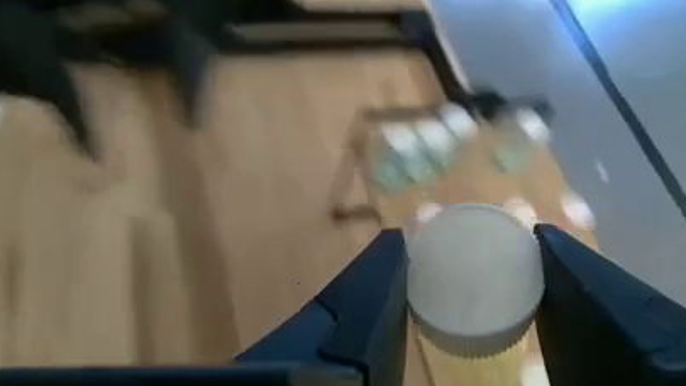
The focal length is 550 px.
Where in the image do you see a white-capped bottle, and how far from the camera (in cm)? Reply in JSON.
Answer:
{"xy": [471, 276], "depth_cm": 9.4}

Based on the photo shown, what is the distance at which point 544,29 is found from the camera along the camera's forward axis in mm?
2298

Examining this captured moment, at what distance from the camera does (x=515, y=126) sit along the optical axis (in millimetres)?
501

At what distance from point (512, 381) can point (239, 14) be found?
1.054 feet

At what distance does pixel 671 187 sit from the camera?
75.43 inches

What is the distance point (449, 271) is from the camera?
0.096 metres

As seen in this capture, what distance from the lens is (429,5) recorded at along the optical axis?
2.779 feet

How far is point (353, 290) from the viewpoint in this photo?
79 mm

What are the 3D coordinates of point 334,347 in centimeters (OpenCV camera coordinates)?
(-0.1, 1.7, 6.3)

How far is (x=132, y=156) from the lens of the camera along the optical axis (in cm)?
62.6

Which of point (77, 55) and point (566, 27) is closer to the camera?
point (77, 55)

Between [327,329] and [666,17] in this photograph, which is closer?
[327,329]

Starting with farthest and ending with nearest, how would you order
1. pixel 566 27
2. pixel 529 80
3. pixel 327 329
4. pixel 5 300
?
pixel 566 27 → pixel 529 80 → pixel 5 300 → pixel 327 329

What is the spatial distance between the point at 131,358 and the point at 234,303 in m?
0.097

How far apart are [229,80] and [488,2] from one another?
1.938 meters

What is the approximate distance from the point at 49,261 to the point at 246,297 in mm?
181

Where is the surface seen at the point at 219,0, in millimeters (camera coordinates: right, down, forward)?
(-65, -103, 298)

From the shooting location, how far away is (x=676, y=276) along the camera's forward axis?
1.708m
